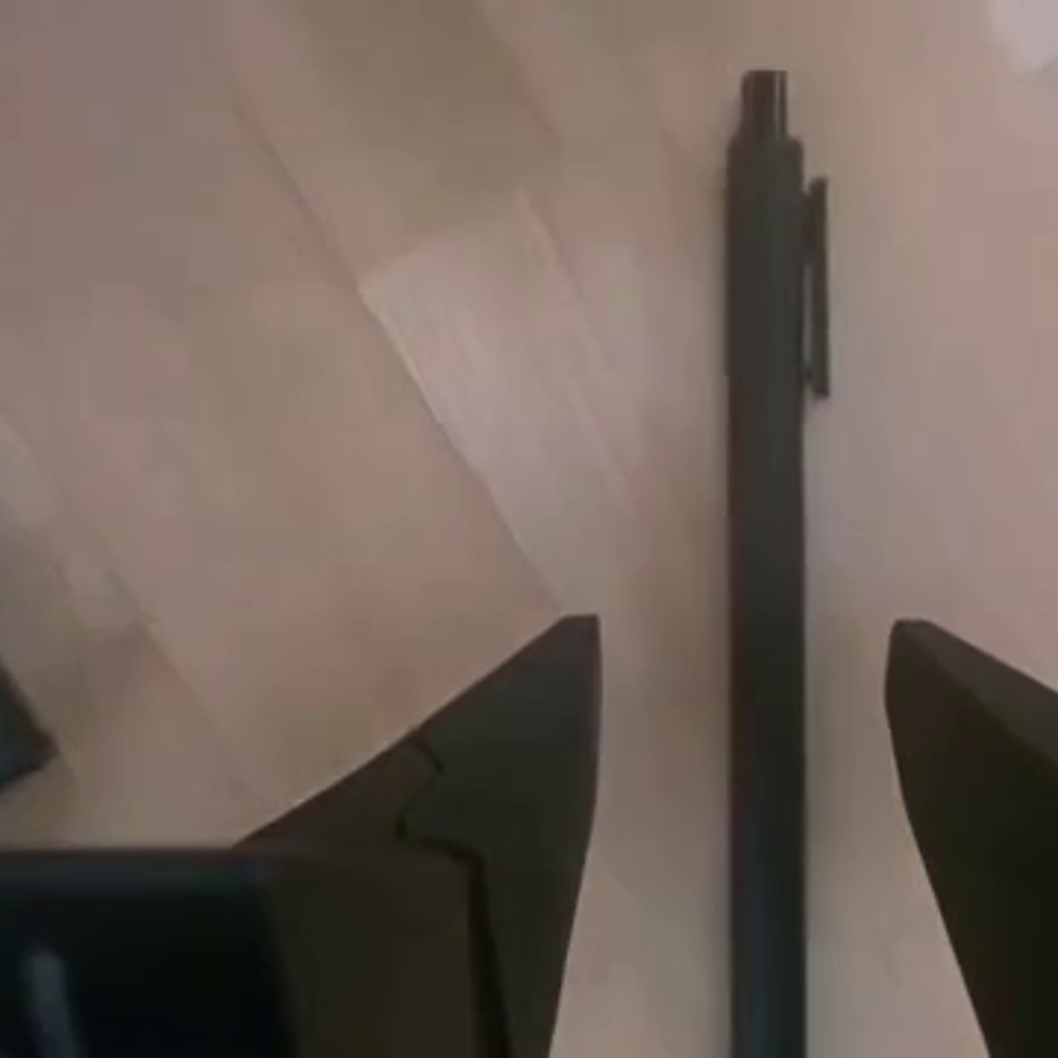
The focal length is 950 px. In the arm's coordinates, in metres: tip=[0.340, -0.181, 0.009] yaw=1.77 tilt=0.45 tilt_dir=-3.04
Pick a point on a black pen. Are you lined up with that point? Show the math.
Black pen: at (765, 442)
Going straight down, the gripper lands at: (730, 677)
Offset right in the picture ≈ 0.005 m
Offset up in the picture ≈ 0.031 m
Picture right, in the arm's axes = (cos(yaw), sin(yaw)) = (cos(1.77), sin(1.77)) = (-0.198, 0.980)
Picture up, in the arm's axes = (-sin(yaw), cos(yaw)) = (-0.980, -0.198)
Move = offset right × picture right + offset up × picture up = 0.005 × (-0.198, 0.980) + 0.031 × (-0.980, -0.198) = (-0.031, -0.001) m
Goal = tip + move = (0.340, -0.181) + (-0.031, -0.001) = (0.309, -0.182) m
Distance to move = √((-0.031)² + (-0.001)²) = 0.031 m
Lined up (within 0.02 m)? 0.031 ≥ 0.02, so no
